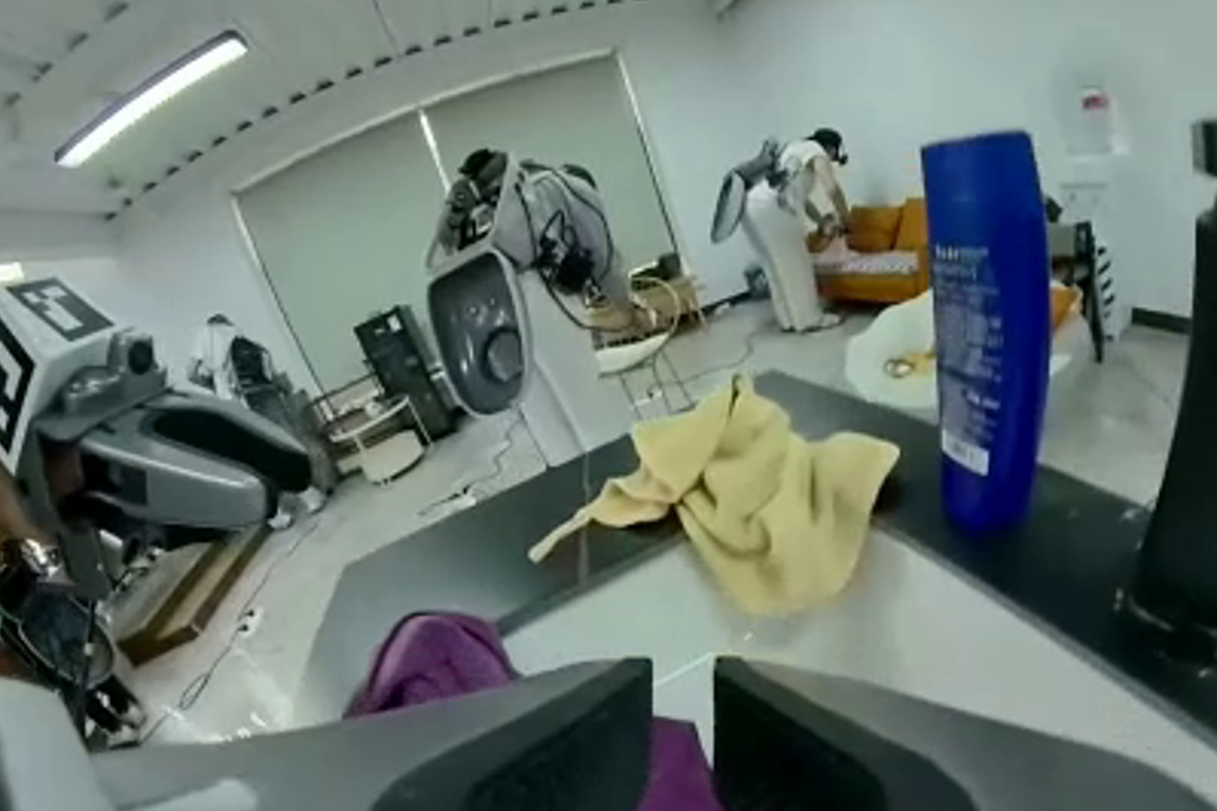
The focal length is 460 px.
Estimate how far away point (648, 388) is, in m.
2.987
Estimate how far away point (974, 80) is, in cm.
199.8
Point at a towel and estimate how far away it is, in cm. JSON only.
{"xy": [776, 510], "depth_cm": 27.1}
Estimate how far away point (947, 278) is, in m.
0.177
